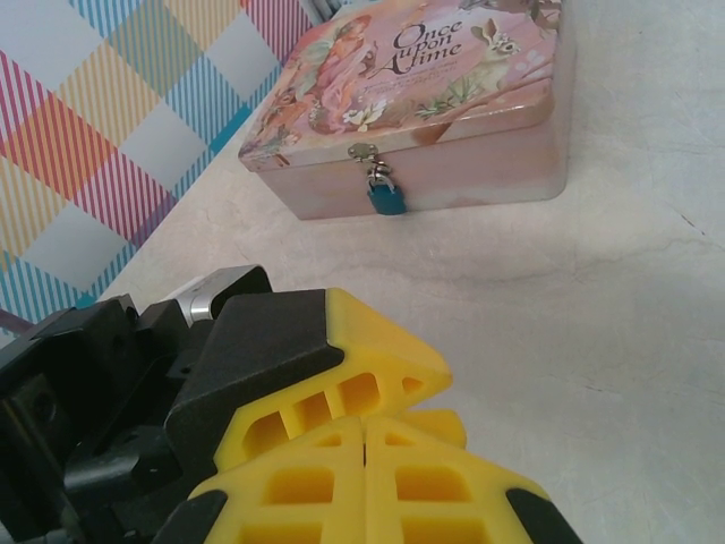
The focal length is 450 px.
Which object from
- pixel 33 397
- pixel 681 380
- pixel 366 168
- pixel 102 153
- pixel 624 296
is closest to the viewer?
pixel 33 397

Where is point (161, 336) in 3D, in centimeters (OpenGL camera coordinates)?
(-5.6, -1.8, -12.6)

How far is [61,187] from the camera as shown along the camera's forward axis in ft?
1.750

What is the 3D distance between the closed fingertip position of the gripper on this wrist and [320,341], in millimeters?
23

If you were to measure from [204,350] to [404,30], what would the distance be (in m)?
0.335

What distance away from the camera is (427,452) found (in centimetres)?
7.5

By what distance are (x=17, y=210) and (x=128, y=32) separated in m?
0.249

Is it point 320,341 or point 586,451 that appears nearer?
point 320,341

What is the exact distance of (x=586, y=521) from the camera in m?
0.207

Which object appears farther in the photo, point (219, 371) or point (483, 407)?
point (483, 407)

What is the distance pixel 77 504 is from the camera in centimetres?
8.6

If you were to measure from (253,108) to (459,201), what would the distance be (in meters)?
0.462

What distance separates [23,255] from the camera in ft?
1.730

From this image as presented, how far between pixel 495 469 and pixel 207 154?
0.661 m

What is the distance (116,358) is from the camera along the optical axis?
0.106 m

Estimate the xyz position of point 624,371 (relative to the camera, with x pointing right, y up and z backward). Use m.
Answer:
(0.140, -0.051, -0.232)

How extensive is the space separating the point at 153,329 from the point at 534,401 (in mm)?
204

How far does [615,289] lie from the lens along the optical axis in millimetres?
255

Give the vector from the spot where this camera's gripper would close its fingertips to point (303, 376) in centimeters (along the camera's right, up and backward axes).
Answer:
(-1.3, 1.3, -0.1)

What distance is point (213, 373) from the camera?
9.2 centimetres

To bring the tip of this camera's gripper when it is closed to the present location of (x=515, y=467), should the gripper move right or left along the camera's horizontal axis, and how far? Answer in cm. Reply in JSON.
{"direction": "right", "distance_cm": 8.2}

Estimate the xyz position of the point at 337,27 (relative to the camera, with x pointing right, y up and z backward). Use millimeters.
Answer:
(-19, 228, -410)

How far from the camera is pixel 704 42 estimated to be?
0.316 m

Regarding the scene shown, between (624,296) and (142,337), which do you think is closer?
(142,337)

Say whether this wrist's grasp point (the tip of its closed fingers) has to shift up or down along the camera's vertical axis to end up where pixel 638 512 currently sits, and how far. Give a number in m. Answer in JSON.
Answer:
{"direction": "down", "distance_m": 0.073}

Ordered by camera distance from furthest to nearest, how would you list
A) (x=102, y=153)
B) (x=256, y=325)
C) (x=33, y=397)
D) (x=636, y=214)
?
1. (x=102, y=153)
2. (x=636, y=214)
3. (x=256, y=325)
4. (x=33, y=397)

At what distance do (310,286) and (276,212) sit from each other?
0.380ft
